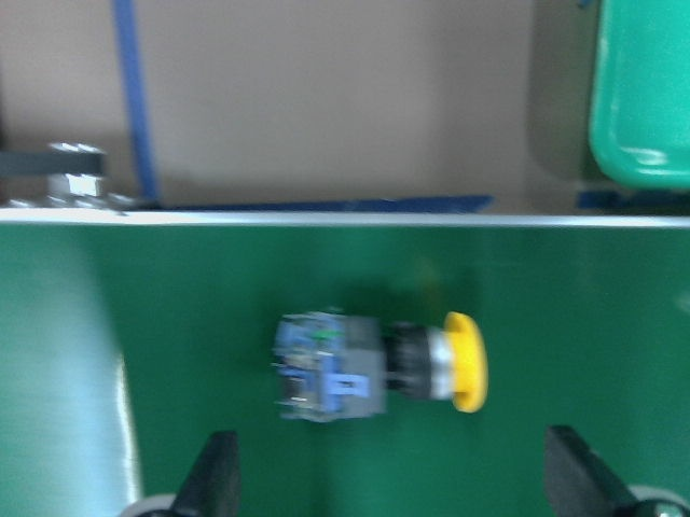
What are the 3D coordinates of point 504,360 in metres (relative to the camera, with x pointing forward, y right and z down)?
(0.225, 0.070, 0.045)

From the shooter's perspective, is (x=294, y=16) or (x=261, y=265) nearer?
(x=261, y=265)

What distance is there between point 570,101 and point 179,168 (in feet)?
0.711

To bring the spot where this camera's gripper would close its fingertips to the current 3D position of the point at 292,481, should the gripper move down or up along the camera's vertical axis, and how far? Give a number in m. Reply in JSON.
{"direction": "down", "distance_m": 0.042}

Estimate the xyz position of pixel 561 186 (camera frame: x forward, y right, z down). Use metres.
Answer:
(0.288, 0.123, -0.043)

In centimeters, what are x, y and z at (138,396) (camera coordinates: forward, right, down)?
(21.0, -8.8, 5.7)

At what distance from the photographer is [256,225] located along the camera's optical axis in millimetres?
202

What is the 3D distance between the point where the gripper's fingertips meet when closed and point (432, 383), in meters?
0.044

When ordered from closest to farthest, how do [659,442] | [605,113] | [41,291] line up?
[41,291]
[659,442]
[605,113]

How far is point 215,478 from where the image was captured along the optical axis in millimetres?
122

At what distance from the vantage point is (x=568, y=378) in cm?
23.0

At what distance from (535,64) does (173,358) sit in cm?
23.8

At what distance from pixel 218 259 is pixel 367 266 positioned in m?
0.061

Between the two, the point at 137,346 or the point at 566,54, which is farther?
the point at 566,54

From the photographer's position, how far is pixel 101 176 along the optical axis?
0.719 ft

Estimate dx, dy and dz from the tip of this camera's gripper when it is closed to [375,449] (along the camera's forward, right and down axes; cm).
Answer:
(6.6, 0.0, 2.8)

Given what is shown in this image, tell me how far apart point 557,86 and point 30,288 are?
27.6 centimetres

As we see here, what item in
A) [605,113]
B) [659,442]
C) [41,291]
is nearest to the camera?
[41,291]

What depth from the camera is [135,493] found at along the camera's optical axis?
0.717 feet

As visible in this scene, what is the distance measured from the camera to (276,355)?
0.695 feet

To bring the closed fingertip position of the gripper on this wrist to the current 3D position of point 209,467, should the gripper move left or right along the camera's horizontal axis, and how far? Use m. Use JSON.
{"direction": "left", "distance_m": 0.047}

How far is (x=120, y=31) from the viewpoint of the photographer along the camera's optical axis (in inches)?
9.65

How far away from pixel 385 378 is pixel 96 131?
18.8 centimetres

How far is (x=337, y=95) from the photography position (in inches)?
10.39

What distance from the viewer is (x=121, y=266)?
19.9 centimetres

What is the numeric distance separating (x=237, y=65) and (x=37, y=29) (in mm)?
96
